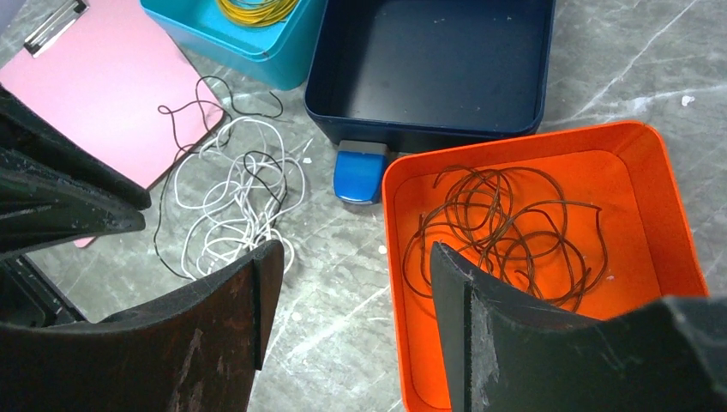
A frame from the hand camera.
Tell me the distance between the camera and the spot at 211,239.
The distance between the lens and the spot at 211,239 is 14.1 inches.
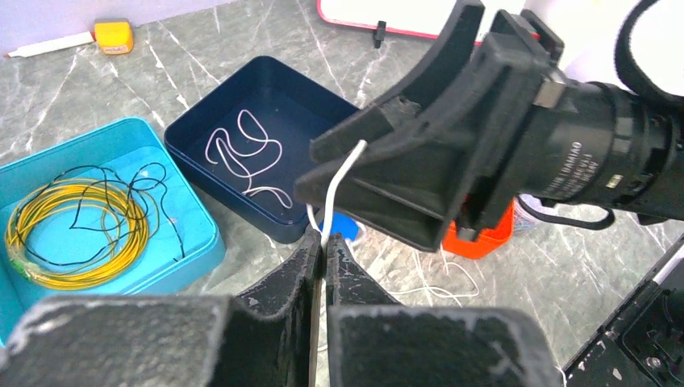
Tell me the distance between the camera and the spot at 155,184.
The distance between the lens and the spot at 155,184 is 16.0 inches.
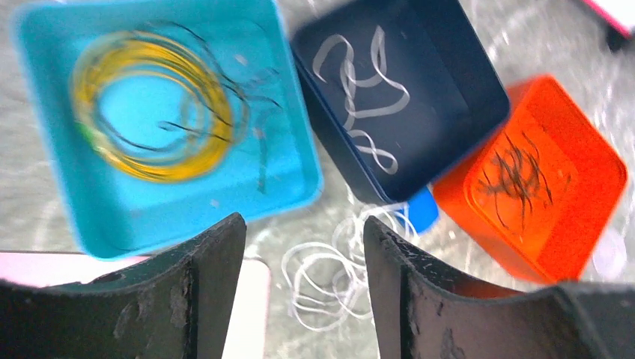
Tell me the distance between the camera and the spot at 214,333.
The distance between the lens and the spot at 214,333 is 4.1 inches.
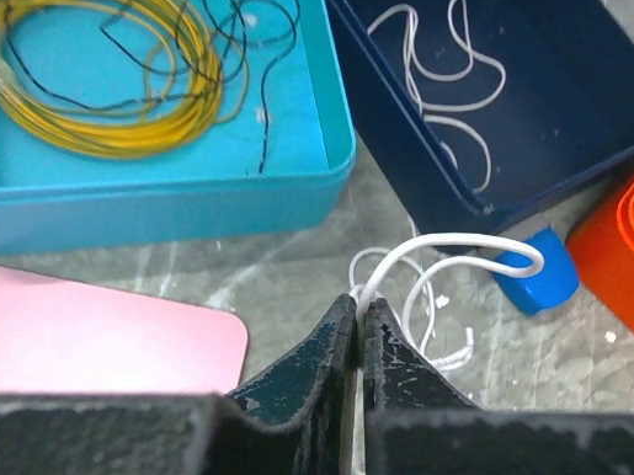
Tell me the distance between the camera and the spot at 241,139.
The distance between the lens and the spot at 241,139 is 12.2 inches.
